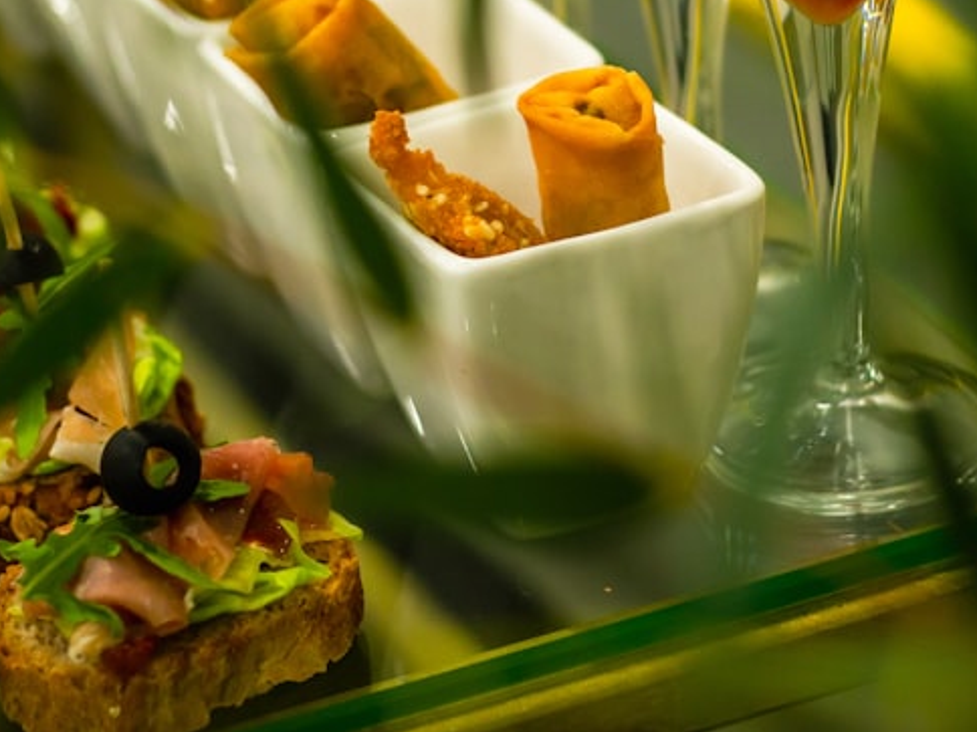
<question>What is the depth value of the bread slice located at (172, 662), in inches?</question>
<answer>24.0 in</answer>
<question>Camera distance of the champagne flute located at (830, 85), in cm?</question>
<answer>64.7 cm</answer>
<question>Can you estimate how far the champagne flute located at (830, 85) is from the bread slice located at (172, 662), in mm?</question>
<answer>149 mm</answer>
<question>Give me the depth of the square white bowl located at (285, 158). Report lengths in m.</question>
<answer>0.681 m</answer>
